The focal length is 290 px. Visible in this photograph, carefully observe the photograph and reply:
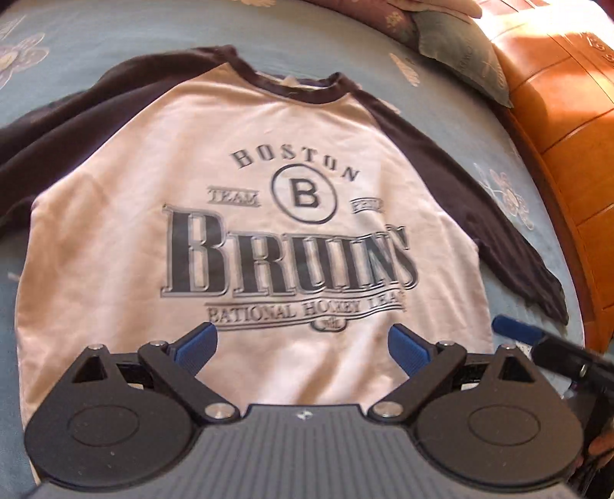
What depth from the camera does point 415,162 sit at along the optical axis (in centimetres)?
33.6

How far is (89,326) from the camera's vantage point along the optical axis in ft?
0.42

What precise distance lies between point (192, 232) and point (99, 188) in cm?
7.8

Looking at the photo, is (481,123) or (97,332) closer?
(97,332)

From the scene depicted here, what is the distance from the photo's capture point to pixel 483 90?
27.15 inches

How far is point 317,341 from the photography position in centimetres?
18.9

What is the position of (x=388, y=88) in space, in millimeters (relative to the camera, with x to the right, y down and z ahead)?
(146, -294, 416)

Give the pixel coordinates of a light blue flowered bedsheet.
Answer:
[115, 34]

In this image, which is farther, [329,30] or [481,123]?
[481,123]

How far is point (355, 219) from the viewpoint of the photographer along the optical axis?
252 mm

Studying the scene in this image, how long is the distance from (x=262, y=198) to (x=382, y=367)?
160 mm

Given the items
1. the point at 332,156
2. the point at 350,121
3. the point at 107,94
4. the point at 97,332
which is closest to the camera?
the point at 97,332

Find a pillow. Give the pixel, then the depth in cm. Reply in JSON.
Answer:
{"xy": [460, 50], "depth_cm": 56.3}

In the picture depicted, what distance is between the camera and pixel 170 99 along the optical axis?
215 mm

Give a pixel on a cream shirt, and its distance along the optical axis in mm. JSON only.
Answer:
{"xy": [127, 230], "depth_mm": 162}

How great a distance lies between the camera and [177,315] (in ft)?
0.53

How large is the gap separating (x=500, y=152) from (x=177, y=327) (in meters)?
0.81

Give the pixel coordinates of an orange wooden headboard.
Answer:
[567, 153]

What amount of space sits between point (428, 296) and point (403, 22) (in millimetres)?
818

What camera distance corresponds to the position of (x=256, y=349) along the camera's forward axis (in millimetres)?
173

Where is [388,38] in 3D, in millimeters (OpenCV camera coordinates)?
(236, -621, 601)
